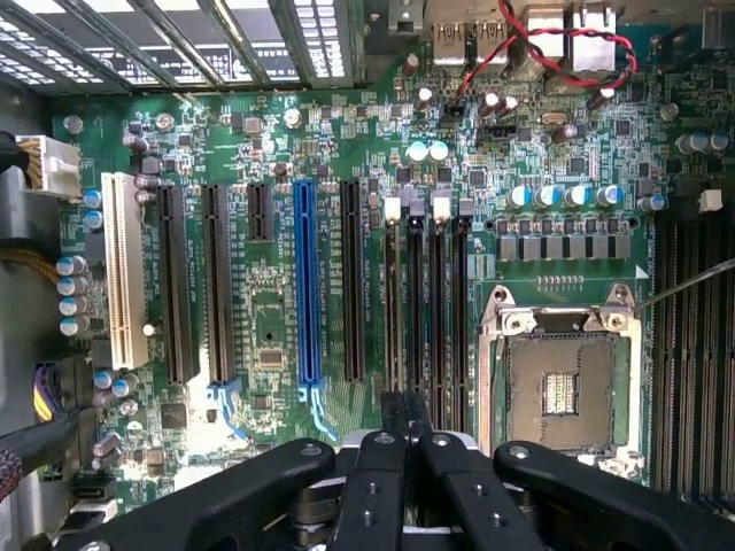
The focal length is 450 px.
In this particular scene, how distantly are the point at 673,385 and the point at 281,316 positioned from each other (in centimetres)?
18.9

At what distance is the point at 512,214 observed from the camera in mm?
208

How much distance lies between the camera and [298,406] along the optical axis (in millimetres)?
215

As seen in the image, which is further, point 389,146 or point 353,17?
point 389,146

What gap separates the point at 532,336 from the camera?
210 mm

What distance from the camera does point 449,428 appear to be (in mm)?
210

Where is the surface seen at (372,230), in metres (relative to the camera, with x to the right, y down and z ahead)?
(0.003, -0.023, 0.209)

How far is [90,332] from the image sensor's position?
0.692 ft

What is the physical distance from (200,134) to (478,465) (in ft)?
0.60

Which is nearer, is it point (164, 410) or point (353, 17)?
point (353, 17)

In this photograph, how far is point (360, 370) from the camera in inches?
8.17

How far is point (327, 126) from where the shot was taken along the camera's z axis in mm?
206

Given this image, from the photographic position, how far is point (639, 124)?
0.674 feet

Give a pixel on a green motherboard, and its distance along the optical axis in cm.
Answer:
[276,310], 21.2 cm

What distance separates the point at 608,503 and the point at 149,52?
0.24 m

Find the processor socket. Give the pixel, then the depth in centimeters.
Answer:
(563, 383), 21.2 centimeters

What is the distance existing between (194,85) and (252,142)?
0.04m

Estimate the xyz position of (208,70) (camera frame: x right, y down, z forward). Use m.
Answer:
(-0.066, -0.087, 0.186)
